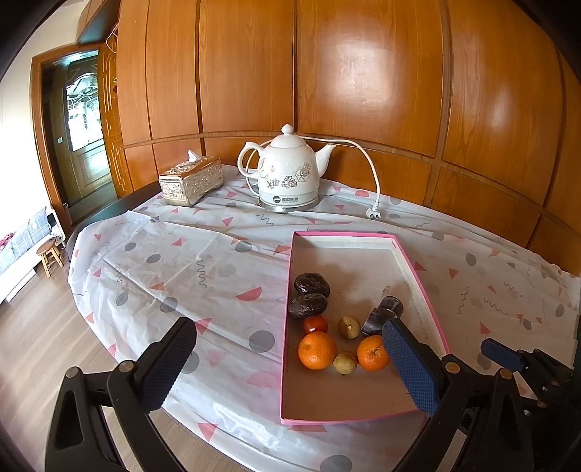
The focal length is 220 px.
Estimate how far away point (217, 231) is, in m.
0.425
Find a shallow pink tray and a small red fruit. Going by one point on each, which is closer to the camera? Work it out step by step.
Shallow pink tray: at (364, 268), depth: about 34.6 cm
Small red fruit: at (315, 323), depth: about 23.8 cm
Depths: 23.8 < 34.6
Closer to the camera: small red fruit
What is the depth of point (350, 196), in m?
0.550
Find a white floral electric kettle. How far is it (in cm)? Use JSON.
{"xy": [289, 171], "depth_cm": 45.4}
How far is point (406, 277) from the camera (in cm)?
31.6
